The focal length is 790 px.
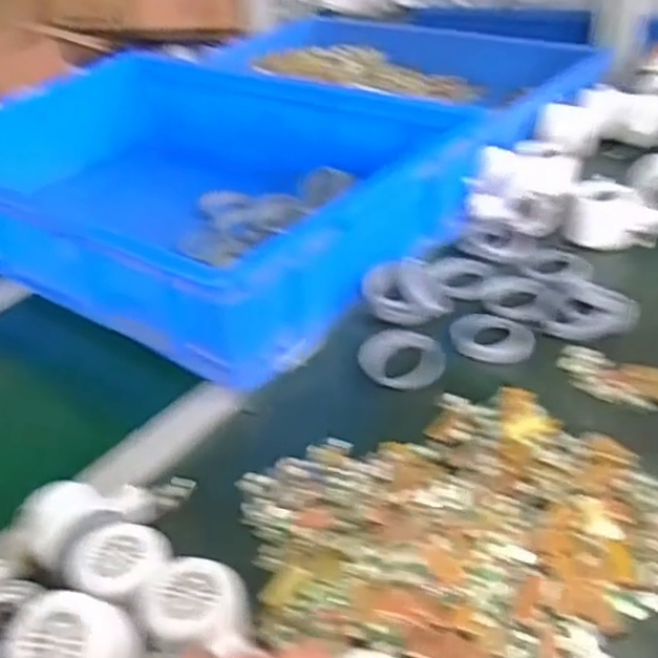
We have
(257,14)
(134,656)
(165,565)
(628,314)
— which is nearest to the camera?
(134,656)

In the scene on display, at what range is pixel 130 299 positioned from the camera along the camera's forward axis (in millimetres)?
747

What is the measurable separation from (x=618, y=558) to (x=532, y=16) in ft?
3.03

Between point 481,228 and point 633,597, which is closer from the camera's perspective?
point 633,597

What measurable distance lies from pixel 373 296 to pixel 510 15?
67.4 centimetres

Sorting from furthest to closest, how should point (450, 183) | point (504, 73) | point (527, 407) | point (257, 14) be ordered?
1. point (257, 14)
2. point (504, 73)
3. point (450, 183)
4. point (527, 407)

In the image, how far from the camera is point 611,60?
112.4 cm

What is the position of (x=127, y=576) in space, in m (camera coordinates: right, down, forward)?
(-0.124, 0.153, 0.473)

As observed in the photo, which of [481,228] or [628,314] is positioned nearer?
[628,314]

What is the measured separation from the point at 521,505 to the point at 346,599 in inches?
5.42

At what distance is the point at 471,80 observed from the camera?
4.161 feet

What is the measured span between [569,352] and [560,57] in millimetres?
631

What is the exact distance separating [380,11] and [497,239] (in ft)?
2.36

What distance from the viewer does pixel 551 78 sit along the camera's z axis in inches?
46.75

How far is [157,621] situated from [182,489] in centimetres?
14.5

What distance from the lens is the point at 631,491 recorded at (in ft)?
1.82

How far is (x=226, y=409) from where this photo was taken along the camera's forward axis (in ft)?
2.17

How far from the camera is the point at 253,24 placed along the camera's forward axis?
144.8 cm

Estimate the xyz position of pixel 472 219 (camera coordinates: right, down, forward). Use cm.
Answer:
(15.5, -11.7, 87.9)

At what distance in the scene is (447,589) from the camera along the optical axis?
0.49 m

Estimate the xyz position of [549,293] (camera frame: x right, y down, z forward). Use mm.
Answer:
(204, -32, 758)

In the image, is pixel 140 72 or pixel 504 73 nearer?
pixel 140 72

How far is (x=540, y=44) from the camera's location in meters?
1.19
